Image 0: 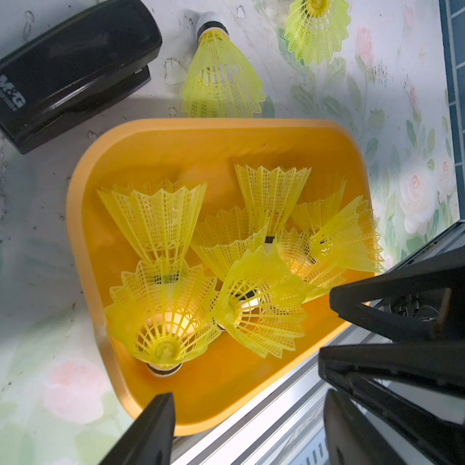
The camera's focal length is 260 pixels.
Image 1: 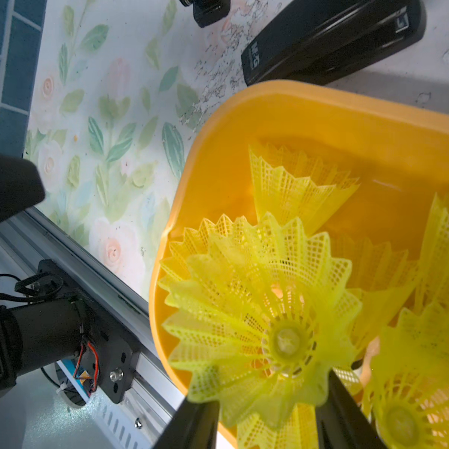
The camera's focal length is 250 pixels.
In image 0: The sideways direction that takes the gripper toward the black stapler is left.
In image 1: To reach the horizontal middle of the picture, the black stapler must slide left.
